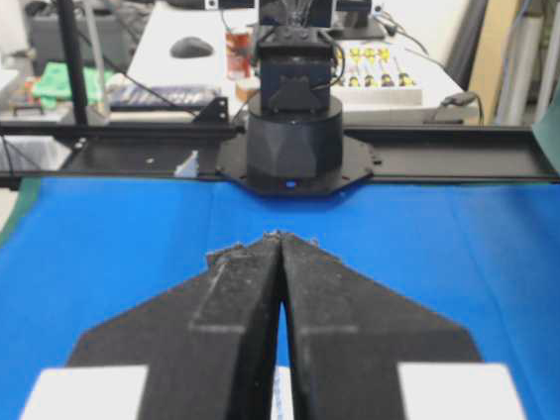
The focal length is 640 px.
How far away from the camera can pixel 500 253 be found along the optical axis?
58.9 cm

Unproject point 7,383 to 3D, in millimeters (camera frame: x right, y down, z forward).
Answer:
(-194, 124, 459)

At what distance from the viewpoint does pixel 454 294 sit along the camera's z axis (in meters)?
0.54

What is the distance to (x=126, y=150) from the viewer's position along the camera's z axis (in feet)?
2.72

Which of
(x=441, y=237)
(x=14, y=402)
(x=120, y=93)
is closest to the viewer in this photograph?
(x=14, y=402)

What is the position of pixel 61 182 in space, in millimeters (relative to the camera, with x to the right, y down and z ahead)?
(-242, -30, 720)

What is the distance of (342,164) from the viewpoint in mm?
701

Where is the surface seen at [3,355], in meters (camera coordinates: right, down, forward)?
(-0.207, 0.109, 0.484)

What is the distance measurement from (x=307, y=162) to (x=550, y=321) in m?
0.28

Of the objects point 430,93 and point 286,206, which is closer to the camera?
point 286,206

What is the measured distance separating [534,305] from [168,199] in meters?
0.37

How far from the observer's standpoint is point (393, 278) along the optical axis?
0.56 m

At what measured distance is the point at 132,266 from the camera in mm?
583

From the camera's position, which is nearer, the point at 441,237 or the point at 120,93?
the point at 441,237

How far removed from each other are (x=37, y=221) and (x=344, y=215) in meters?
0.31

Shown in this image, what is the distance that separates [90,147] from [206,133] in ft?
0.49

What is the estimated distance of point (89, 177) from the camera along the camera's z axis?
0.73 meters

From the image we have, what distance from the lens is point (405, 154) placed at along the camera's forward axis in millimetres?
763

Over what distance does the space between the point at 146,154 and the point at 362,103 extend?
390mm

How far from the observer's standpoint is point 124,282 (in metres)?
0.56

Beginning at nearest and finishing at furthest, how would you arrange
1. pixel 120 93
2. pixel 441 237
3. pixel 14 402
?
1. pixel 14 402
2. pixel 441 237
3. pixel 120 93

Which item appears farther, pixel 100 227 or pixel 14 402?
pixel 100 227

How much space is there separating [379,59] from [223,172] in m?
0.66
